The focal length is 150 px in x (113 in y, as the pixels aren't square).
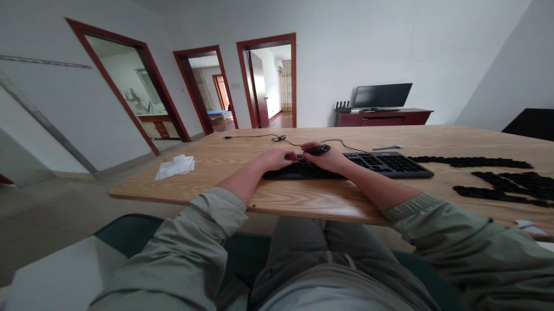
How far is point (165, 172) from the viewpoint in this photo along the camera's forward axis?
45.3 centimetres

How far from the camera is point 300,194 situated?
1.108 feet

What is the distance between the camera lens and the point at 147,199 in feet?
1.146

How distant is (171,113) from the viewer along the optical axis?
2404 millimetres

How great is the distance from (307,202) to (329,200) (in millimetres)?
47

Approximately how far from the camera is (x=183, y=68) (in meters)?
2.369

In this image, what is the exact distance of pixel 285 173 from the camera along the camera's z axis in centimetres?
40.7

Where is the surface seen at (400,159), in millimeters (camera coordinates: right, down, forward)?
(361, 13, 440)

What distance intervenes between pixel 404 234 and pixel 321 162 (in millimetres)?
198

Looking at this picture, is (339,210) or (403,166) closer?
(339,210)

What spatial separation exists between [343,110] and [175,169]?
8.298ft

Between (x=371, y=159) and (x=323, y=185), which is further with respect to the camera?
(x=371, y=159)

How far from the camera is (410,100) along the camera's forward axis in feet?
6.980

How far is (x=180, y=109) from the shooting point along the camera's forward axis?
2.555 m

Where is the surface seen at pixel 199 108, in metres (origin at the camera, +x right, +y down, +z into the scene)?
(-1.554, -1.246, 2.801)

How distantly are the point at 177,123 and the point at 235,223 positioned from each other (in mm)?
3033

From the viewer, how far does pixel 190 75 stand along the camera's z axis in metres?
2.534

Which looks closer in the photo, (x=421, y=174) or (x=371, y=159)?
(x=421, y=174)

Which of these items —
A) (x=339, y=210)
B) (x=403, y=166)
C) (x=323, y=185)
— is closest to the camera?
(x=339, y=210)

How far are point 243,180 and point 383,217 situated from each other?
0.903 ft

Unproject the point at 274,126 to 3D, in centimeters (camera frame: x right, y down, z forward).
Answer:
(-7.6, -120.3, 447.2)

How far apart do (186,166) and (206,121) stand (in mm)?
2966

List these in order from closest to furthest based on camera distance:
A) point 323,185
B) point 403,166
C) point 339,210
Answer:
point 339,210 < point 323,185 < point 403,166
